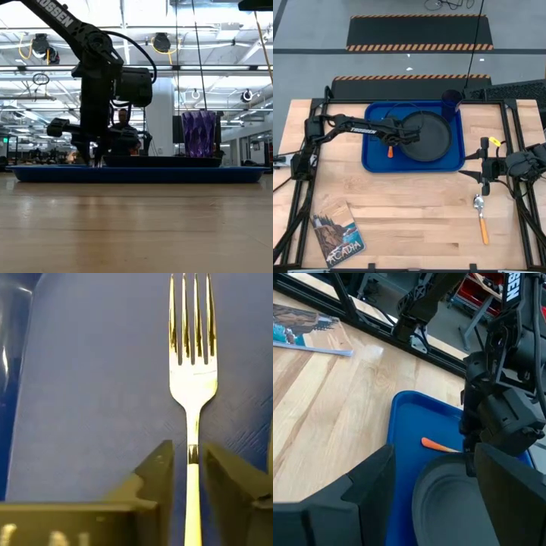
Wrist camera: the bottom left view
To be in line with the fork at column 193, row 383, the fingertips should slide 0.5 cm right.
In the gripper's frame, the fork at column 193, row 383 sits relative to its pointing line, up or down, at 2.6 cm up.
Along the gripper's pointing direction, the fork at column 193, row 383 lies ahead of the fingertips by 2.9 cm.
